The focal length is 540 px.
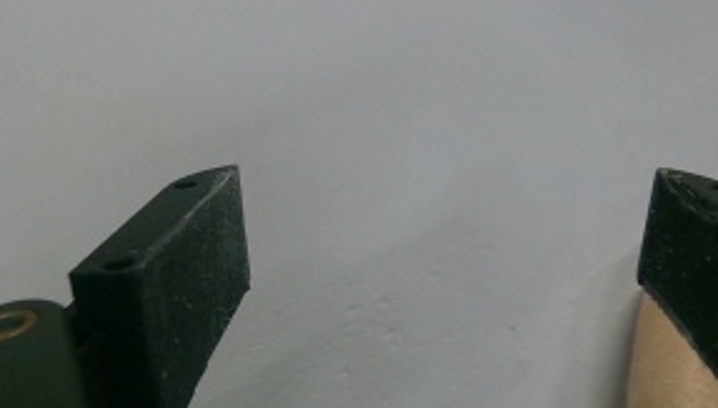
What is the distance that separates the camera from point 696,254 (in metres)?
0.085

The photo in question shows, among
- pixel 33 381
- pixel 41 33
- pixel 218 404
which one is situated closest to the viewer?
pixel 33 381

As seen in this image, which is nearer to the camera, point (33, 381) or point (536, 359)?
point (33, 381)

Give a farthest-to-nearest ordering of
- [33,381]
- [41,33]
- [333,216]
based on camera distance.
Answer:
[41,33] → [333,216] → [33,381]

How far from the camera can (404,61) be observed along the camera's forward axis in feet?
0.675

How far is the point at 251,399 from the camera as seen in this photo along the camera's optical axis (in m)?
0.144

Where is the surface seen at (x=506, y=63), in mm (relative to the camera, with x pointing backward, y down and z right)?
(-209, -55, 58)

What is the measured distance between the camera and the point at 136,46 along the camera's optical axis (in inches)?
7.92

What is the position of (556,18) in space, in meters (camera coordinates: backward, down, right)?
(-0.224, -0.079, 0.084)

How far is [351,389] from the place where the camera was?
14.6 cm

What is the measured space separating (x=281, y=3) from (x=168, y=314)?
6.55 inches

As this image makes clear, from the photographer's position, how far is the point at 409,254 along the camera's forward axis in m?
0.167

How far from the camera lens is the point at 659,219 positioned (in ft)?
0.314

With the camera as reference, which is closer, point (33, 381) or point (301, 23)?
point (33, 381)

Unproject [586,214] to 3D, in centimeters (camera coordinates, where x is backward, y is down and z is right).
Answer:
(-17.8, 0.3, 7.7)

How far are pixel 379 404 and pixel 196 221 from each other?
0.082 meters

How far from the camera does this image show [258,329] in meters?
0.153

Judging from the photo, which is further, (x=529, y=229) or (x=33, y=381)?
(x=529, y=229)

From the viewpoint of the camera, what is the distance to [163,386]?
76 millimetres

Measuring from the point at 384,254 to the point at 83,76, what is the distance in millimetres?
119

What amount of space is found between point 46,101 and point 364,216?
0.111m

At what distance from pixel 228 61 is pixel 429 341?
4.78 inches
